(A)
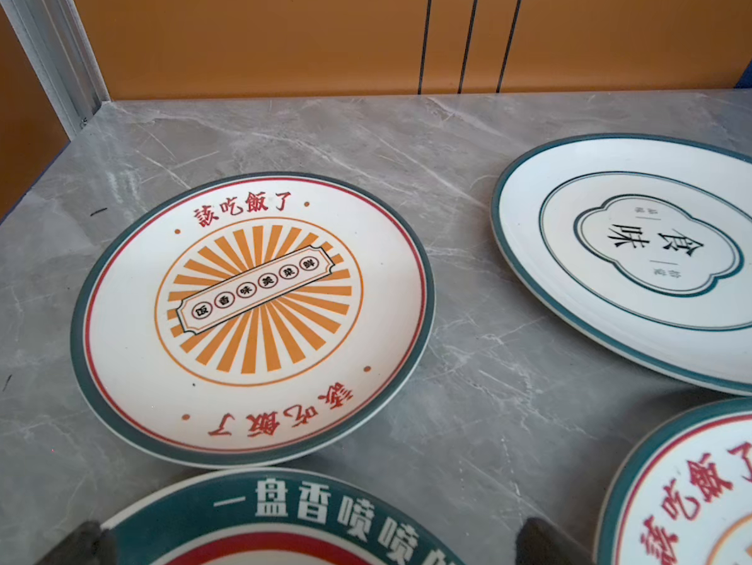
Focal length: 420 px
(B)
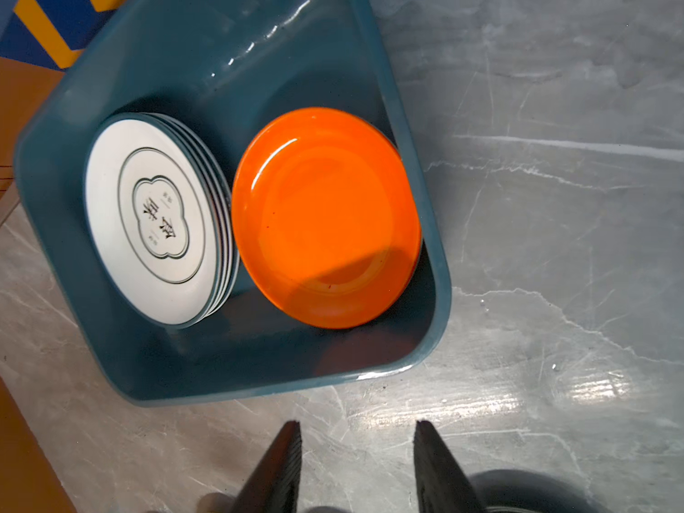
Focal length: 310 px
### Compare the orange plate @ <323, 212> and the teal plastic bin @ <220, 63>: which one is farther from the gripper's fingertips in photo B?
teal plastic bin

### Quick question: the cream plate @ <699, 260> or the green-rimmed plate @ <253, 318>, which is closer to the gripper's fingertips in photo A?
green-rimmed plate

